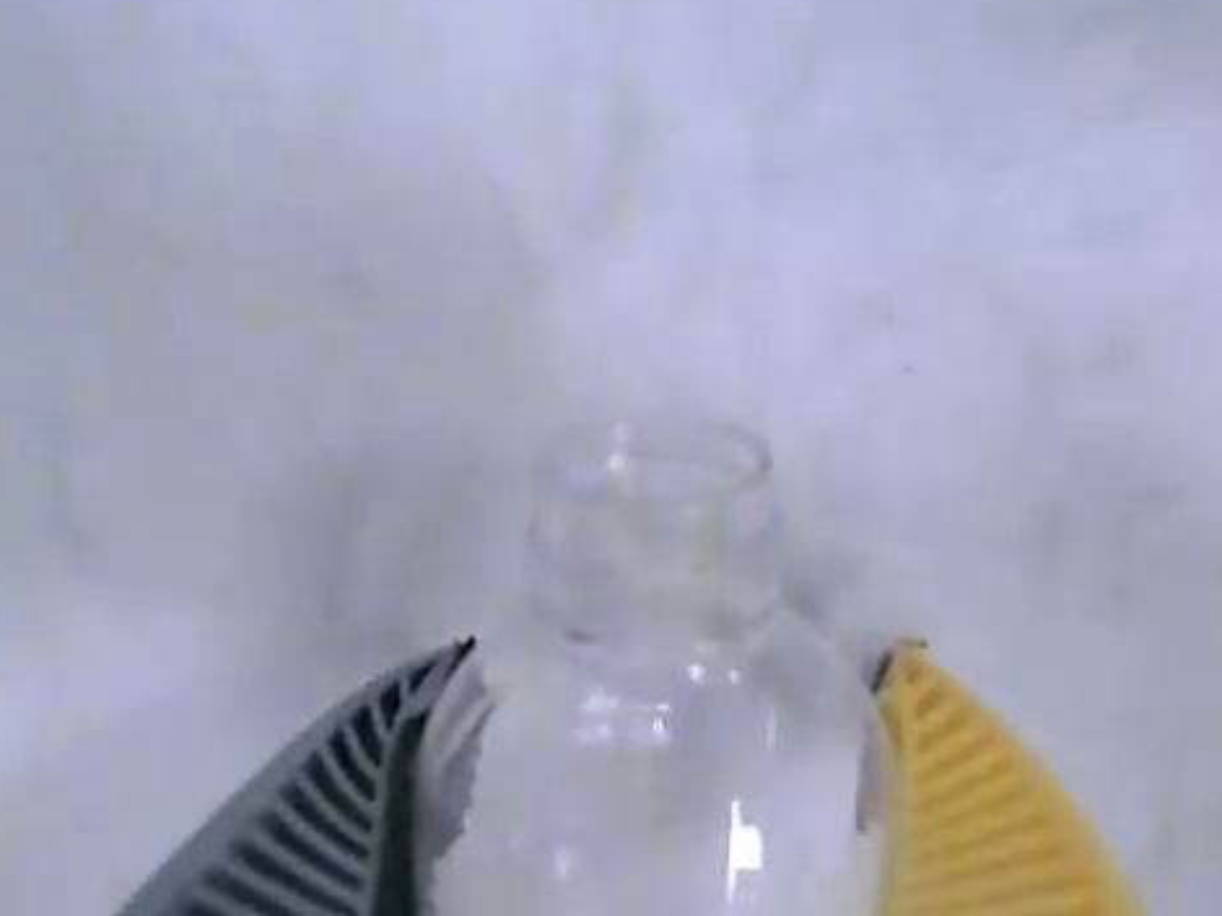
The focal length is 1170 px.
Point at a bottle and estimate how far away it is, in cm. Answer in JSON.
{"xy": [655, 766], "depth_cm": 10.9}
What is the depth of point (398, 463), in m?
0.14
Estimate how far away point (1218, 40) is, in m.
0.13
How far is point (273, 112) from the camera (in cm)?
13.0
